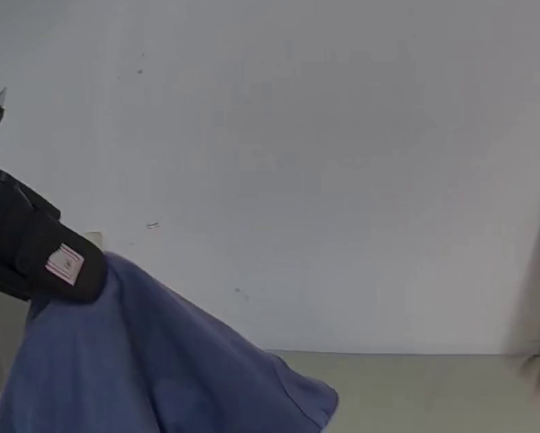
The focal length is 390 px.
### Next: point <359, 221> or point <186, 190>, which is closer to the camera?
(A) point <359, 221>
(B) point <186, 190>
A

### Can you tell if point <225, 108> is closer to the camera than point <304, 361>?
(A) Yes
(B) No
B

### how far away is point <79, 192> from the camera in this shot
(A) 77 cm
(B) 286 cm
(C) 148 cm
C

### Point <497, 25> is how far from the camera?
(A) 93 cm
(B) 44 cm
A

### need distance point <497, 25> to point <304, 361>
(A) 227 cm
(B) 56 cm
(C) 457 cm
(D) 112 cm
D

